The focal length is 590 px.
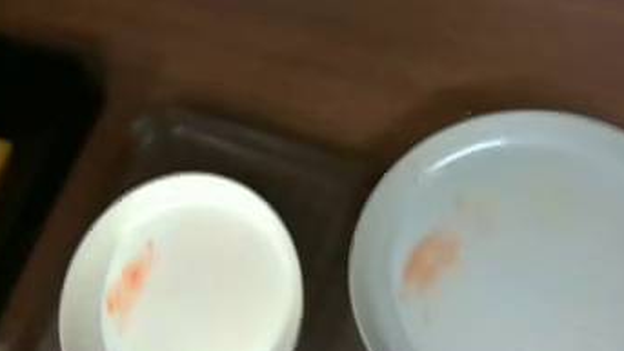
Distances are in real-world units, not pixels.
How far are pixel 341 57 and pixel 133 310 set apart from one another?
0.250 m

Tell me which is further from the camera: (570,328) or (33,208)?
(33,208)

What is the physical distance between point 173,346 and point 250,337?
5.9 centimetres

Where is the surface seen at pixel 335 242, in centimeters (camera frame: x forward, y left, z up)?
(40.8, -1.5, -4.6)

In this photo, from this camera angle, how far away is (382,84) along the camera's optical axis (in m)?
0.449

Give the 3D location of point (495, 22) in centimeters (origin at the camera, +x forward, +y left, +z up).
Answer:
(44.4, -12.8, 10.8)

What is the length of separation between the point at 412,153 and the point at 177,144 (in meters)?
0.193

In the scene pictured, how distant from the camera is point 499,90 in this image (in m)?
0.425

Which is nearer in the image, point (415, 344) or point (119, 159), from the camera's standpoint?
point (415, 344)

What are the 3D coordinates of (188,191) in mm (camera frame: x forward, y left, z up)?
(437, 94, -12)

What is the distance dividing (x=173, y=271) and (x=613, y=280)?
28.3 cm

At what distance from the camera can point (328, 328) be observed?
386 mm

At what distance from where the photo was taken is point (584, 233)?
0.364m

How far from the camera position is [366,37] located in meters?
0.469

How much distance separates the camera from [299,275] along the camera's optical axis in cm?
38.7

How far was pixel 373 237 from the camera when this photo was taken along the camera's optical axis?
381 millimetres

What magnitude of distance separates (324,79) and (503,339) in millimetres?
225

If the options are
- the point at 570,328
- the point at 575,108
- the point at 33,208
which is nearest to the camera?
the point at 570,328

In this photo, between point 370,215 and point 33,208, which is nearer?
point 370,215

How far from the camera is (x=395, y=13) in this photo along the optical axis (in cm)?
47.0

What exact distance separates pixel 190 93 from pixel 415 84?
0.183m

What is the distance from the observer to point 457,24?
453 mm

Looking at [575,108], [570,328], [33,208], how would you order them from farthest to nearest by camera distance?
[33,208] → [575,108] → [570,328]
